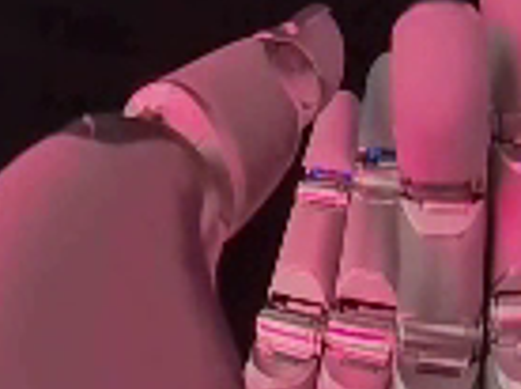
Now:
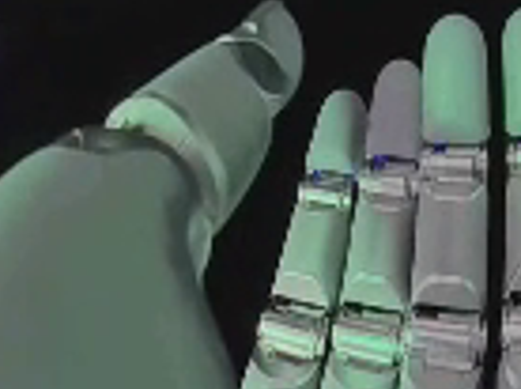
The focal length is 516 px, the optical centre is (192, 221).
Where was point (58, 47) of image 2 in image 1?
[9, 110]
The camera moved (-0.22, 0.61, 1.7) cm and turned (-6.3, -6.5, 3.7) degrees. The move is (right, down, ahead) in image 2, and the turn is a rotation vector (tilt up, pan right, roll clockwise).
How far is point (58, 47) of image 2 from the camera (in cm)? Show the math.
Same point in image 1: (9, 110)
Lens distortion: too large to triangulate
Depth ≈ 72.4 cm
